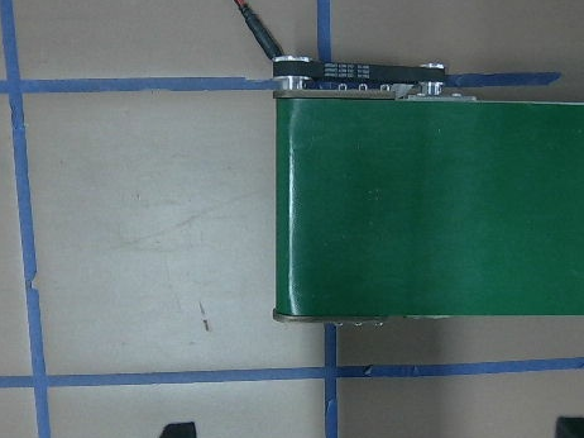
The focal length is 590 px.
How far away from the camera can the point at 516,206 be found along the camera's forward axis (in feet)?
1.313

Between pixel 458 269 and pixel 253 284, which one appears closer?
pixel 458 269

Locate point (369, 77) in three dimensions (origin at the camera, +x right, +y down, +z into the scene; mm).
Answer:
(53, -96, 399)

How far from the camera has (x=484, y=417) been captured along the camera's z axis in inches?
19.45

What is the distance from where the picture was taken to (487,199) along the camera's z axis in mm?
399

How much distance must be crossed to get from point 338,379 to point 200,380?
11.5 cm

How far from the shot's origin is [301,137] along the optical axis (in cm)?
39.2

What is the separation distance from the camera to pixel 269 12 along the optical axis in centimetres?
45.0

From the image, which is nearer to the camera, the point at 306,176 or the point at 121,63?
the point at 306,176

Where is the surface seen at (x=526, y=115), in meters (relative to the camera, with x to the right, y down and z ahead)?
(0.159, -0.070, 0.391)

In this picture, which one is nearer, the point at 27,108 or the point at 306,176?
the point at 306,176

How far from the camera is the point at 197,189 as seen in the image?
47.1 centimetres

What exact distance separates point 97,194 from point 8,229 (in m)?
0.077

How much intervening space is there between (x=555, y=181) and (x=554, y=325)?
0.484 ft

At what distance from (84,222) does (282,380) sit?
20.6cm

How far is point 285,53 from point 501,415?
0.352m

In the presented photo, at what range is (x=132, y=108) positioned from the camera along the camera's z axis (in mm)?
462

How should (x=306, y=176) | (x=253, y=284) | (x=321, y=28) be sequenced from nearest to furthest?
(x=306, y=176), (x=321, y=28), (x=253, y=284)

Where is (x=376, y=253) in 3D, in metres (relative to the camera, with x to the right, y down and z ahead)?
(0.058, 0.024, 0.402)

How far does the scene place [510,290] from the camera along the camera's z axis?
406 mm

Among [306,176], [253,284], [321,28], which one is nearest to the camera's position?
[306,176]

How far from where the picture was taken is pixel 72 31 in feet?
1.492

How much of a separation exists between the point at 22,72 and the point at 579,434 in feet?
1.497
